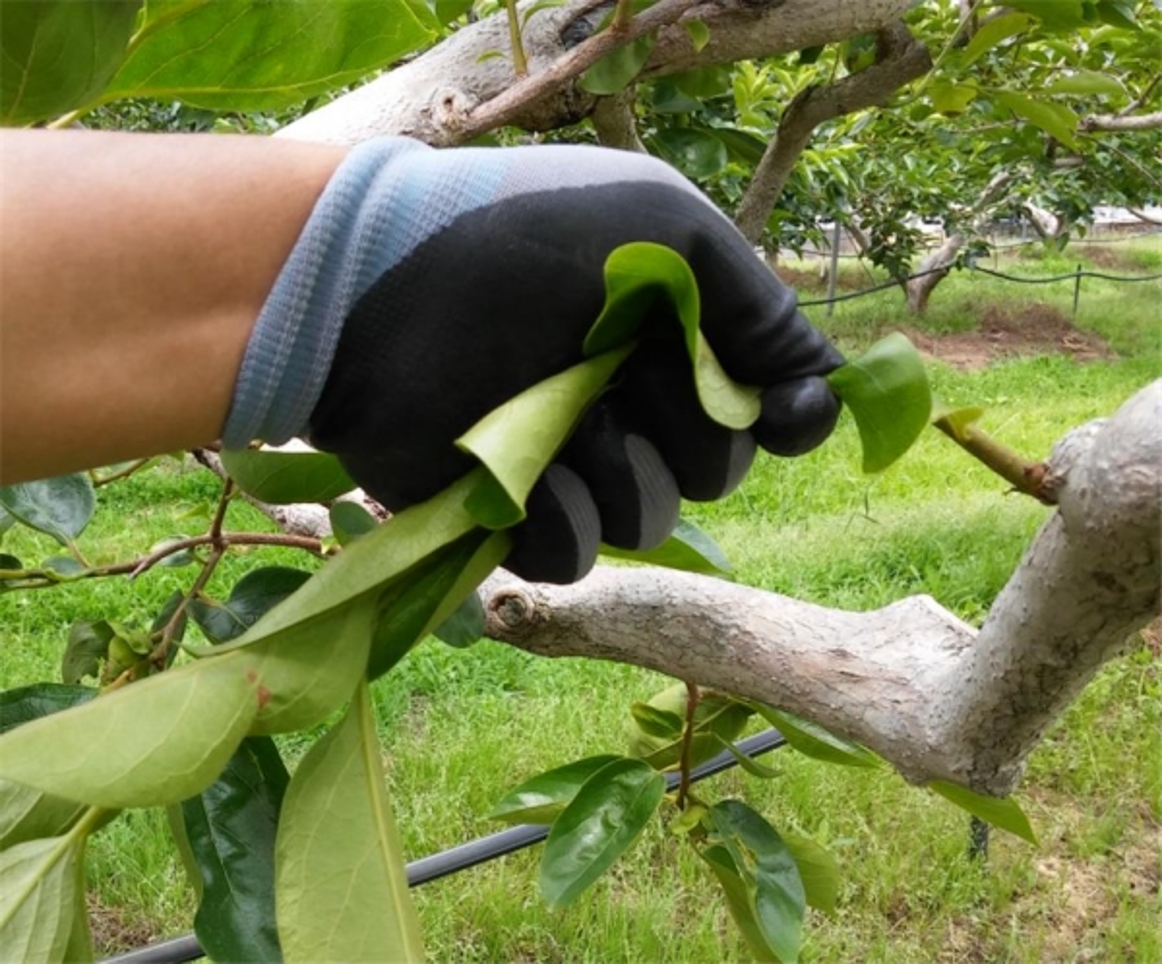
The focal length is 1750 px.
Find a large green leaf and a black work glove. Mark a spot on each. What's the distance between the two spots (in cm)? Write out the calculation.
Large green leaf: at (680, 291), depth ≈ 48.7 cm
Black work glove: at (516, 318), depth ≈ 53.0 cm
Offset across the image ≈ 4.7 cm
Depth offset = 53.0 − 48.7 = 4.3 cm
Total distance = √(offset across the image² + depth offset²) = √(4.7² + 4.3²) = 6.4 cm
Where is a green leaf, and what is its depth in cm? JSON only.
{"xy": [239, 854], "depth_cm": 59.5}
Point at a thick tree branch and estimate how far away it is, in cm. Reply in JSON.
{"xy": [905, 643], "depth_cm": 63.7}
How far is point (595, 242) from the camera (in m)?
0.526
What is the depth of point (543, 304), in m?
0.527
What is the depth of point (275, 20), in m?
0.592
